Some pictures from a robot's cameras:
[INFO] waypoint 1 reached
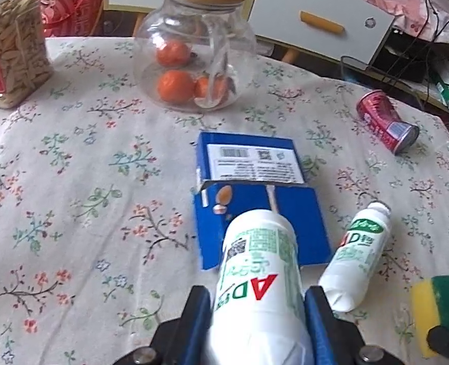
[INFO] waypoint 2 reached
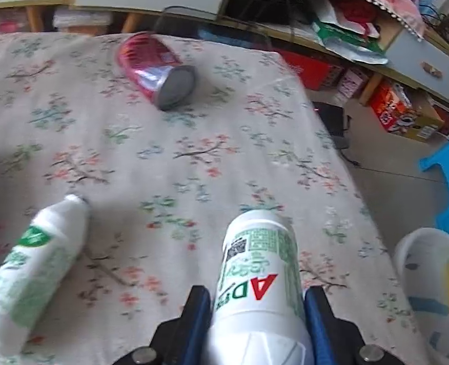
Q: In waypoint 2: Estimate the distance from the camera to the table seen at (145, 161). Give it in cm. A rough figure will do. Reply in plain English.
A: Approximately 26 cm.
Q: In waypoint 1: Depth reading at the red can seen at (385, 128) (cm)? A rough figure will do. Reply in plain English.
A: It's 36 cm away.
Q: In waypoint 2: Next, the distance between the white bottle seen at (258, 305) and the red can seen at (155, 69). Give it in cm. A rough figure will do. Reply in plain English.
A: Estimated: 24 cm.
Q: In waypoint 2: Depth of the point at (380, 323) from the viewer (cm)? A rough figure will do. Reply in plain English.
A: That's 23 cm.
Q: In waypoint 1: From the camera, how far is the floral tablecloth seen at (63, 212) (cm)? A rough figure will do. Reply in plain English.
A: It's 23 cm away.
